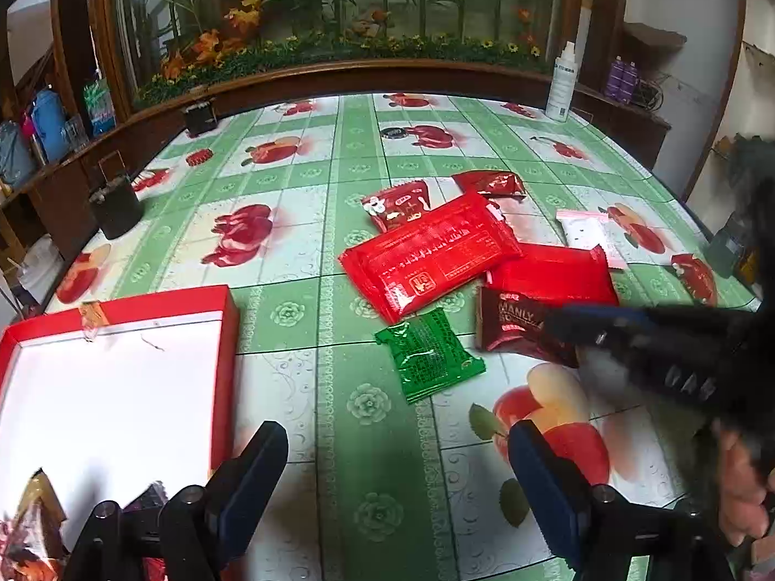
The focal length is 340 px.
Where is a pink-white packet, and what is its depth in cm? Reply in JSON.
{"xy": [586, 235], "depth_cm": 24.7}
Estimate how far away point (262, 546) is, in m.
0.13
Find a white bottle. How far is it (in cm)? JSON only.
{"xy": [562, 81], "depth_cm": 44.0}
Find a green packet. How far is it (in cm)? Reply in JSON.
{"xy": [427, 353], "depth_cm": 17.7}
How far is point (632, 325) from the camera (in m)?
0.13
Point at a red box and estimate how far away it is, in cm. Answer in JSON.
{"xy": [224, 347], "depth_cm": 16.7}
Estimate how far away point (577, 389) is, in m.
0.18
